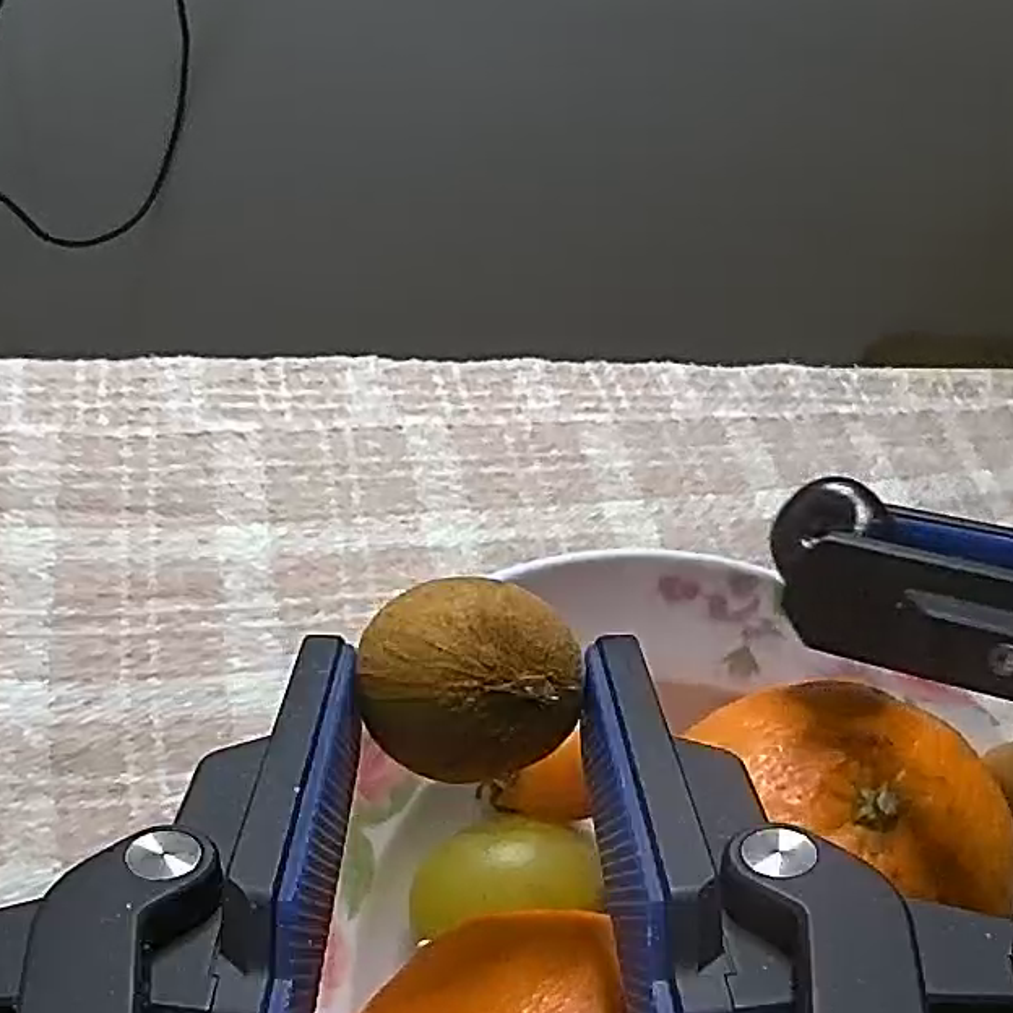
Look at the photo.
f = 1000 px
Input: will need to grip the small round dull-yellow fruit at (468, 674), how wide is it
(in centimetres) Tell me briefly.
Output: Close to 2.6 cm.
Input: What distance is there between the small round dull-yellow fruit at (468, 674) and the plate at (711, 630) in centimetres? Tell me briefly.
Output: 10.9 cm
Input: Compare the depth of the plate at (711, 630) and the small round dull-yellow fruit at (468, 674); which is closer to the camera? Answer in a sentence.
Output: The small round dull-yellow fruit is in front.
